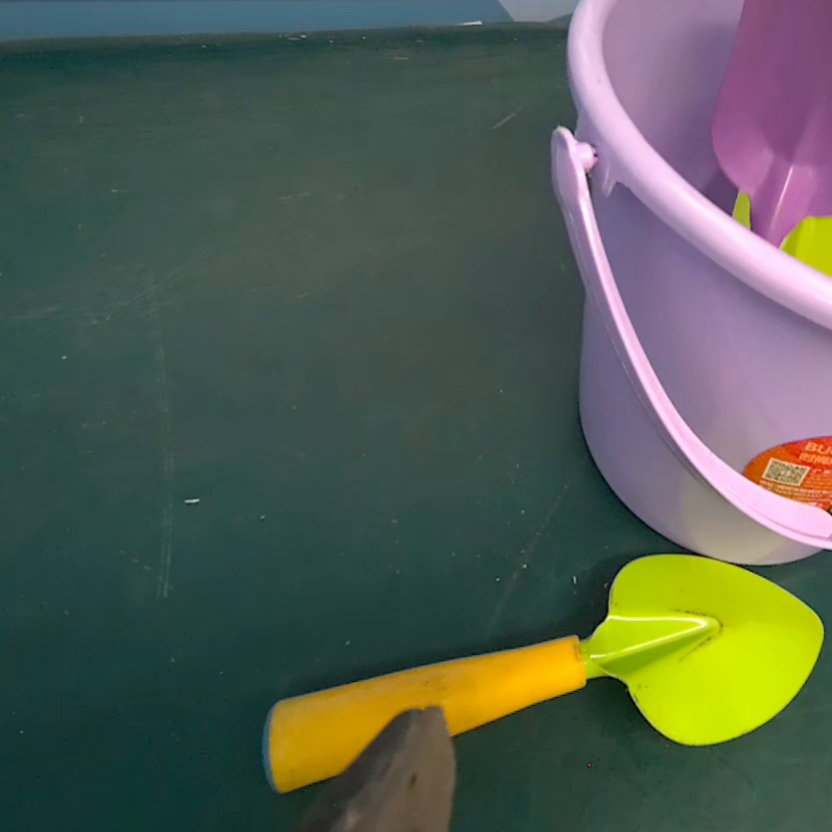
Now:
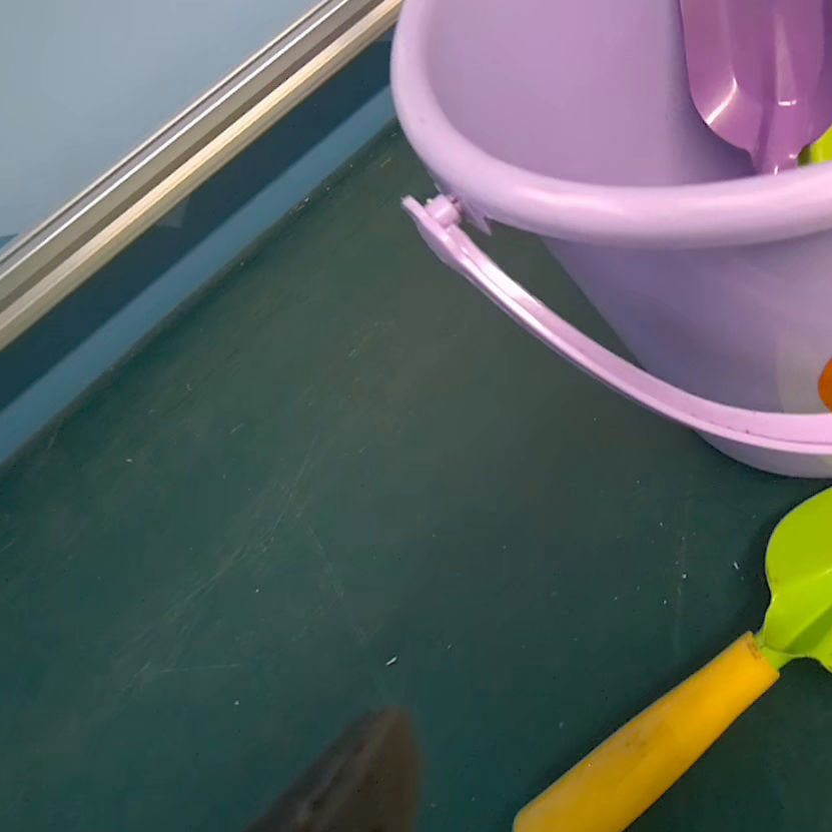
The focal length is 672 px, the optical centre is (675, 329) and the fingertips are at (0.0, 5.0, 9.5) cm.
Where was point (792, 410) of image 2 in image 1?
[729, 467]
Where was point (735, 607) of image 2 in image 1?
[561, 614]
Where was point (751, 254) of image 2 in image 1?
[757, 312]
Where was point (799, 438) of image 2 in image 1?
[732, 490]
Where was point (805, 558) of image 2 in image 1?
[644, 599]
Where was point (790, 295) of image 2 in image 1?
[766, 366]
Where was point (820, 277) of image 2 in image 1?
[796, 367]
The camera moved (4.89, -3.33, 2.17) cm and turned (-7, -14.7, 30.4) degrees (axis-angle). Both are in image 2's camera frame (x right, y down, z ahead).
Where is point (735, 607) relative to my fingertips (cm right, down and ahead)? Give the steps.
Match in image 1: (561, 614)
Lens distortion: small, but non-square pixels can throw off triangulation
Depth ≈ 25.3 cm
Right of the camera ≈ 2.3 cm
Down from the camera ≈ 9.8 cm
Offset = (right, down, depth) - fingertips = (2.3, 9.8, 25.3) - (0.0, 5.0, 9.5) = (2.3, 4.8, 15.8) cm
If I closed now, would that point be between the fingertips? no
